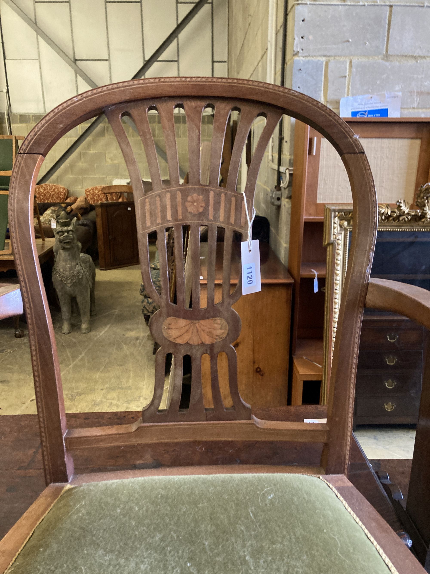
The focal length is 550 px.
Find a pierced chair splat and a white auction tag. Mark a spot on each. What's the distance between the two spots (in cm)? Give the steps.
Pierced chair splat: pixel (191, 217), depth ~ 66.2 cm
White auction tag: pixel (250, 267), depth ~ 69.4 cm
Difference across the image ~ 9.5 cm
Depth difference = 69.4 - 66.2 = 3.2 cm
Distance = sqrt(difference across the image**2 + depth difference**2) = sqrt(9.5**2 + 3.2**2) = 10.0 cm
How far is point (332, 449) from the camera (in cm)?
66.6
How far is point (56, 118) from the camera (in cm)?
61.4
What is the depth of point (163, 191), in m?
0.657
